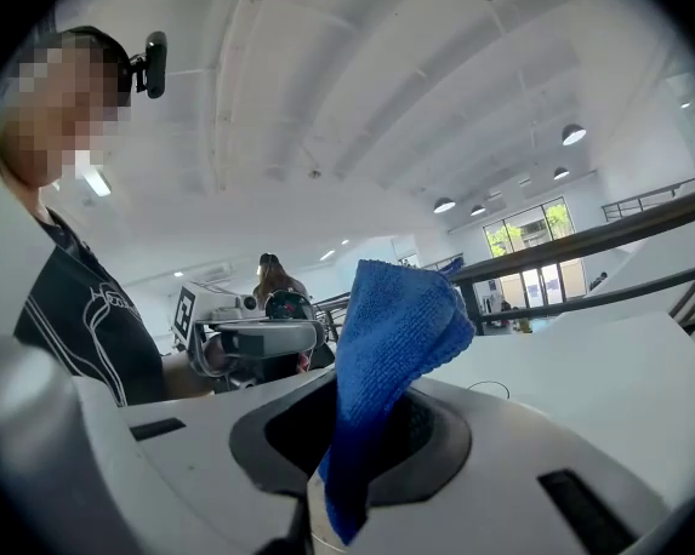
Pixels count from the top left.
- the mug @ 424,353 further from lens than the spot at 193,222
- I can't find the mug in this picture.
- How much distance separates the camera from the spot at 349,425? Answer in a sentence.
- From the viewpoint of this photo, the spot at 349,425 is 0.07 metres away.
- Where along the depth axis is the cloth @ 386,339, counting from the camera? Answer in a sentence.
- The distance between the camera and the cloth @ 386,339 comes out to 0.08 metres.
